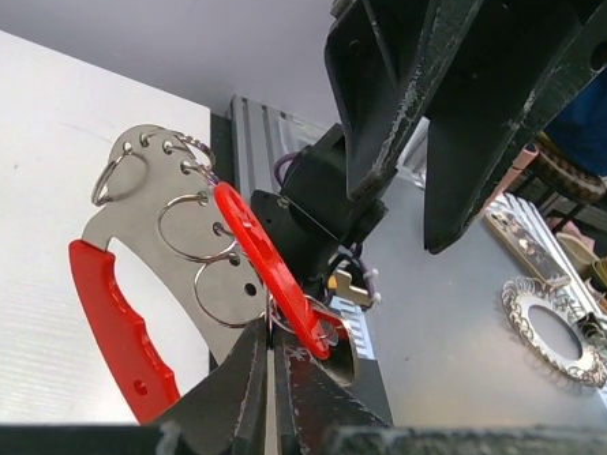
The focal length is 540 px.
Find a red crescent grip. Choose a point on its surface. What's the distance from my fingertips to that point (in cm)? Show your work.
Where the fingertips would meet: at (269, 332), depth ≈ 14.9 cm
Red crescent grip: at (146, 382), depth ≈ 17.9 cm
Ahead = object depth - fingertip depth = 17.9 - 14.9 = 3.0 cm
Right of the fingertips ≈ -4.2 cm
Down from the fingertips ≈ 2.0 cm
Distance = √(ahead² + right² + down²) = √(3.0² + (-4.2)² + 2.0²) = 5.5 cm
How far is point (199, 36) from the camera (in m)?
0.667
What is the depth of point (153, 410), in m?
0.182
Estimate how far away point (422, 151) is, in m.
0.776
